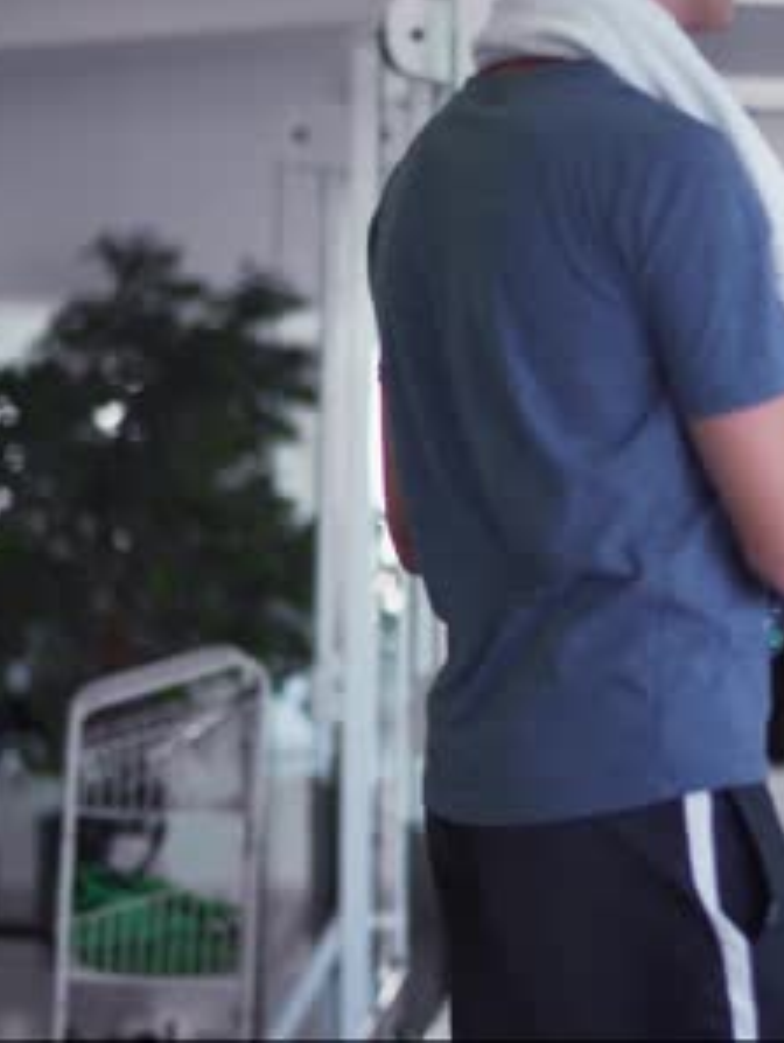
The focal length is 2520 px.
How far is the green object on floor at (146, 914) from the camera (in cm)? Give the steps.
Endpoints: (73, 917), (240, 931)
Physical size ≈ 30.9 cm
Size in the image = √((240 - 73)² + (931 - 917)²) = 168 px
Depth = focal length · physical size / size in the image = 2520 · 30.9 / 168 = 463.5 cm
